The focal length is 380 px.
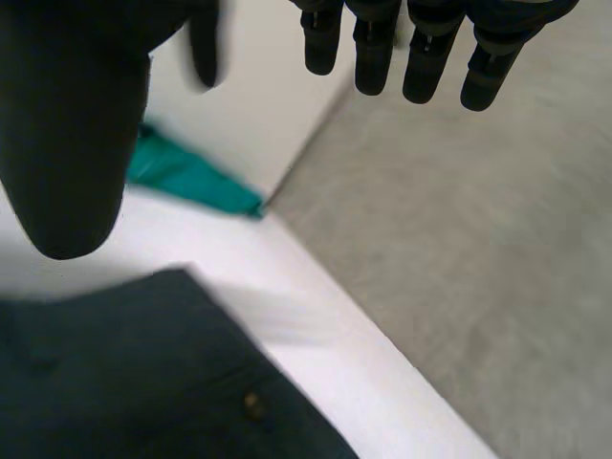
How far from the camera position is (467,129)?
704 millimetres

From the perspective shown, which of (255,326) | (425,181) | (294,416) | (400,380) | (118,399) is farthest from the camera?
(425,181)

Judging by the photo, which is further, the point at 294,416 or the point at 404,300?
the point at 404,300

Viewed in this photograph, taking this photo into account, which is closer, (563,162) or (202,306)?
(202,306)

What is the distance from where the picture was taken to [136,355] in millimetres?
292

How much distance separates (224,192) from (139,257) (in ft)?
1.120

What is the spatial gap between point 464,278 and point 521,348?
0.440ft

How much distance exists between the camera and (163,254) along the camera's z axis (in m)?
0.456

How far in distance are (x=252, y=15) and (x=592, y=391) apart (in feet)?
2.674

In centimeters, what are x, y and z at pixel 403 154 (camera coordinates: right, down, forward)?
(20.8, -14.9, 78.2)

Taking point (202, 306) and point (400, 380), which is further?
point (400, 380)

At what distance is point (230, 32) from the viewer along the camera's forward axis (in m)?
0.709

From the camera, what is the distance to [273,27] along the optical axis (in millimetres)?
750

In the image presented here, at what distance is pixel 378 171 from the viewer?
32.01 inches

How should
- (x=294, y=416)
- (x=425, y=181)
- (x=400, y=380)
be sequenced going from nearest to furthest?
(x=294, y=416), (x=400, y=380), (x=425, y=181)

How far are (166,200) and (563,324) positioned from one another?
0.627 m

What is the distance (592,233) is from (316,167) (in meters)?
0.573

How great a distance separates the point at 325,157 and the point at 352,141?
8.0cm

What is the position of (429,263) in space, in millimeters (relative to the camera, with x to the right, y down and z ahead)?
(231, 68, 685)

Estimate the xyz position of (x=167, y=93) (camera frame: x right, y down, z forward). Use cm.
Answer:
(-25.4, -25.1, 70.6)

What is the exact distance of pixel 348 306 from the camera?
72.0 centimetres

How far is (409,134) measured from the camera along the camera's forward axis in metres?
0.784

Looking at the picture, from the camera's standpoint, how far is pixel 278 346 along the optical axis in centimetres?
43.4
